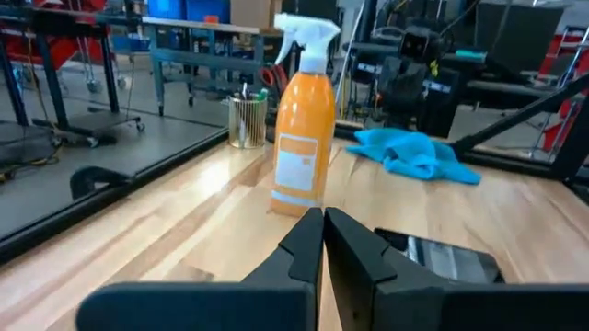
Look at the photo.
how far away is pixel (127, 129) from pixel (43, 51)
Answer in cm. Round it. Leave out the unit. 90
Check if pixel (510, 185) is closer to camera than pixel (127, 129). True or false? True.
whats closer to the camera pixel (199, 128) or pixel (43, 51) pixel (43, 51)
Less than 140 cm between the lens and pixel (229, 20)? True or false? False.
